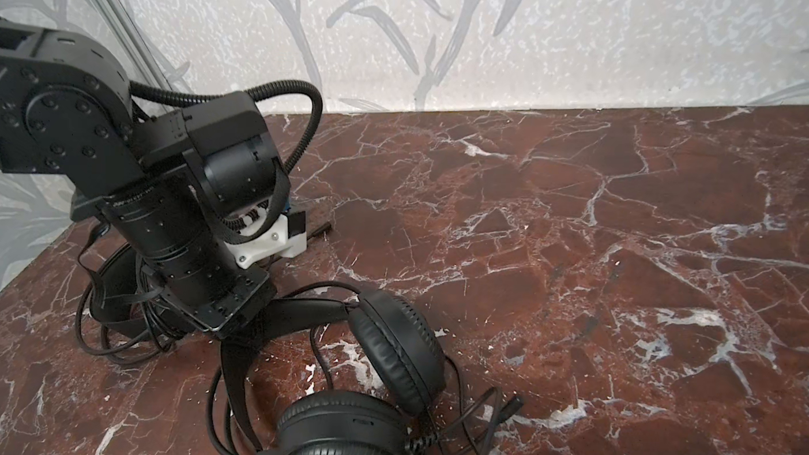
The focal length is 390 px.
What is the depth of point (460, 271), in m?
0.44
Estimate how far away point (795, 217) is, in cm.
39.2
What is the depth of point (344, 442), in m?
0.24
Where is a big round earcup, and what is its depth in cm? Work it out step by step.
Location: (341, 430)
Edge pixels: (276, 447), (406, 447)
Size in pixels = 406 - 276 = 130 px
Real size ≈ 8.4 cm
Distance from the camera = focal length * real size / size in pixels = 390 * 8.4 / 130 = 25.2 cm
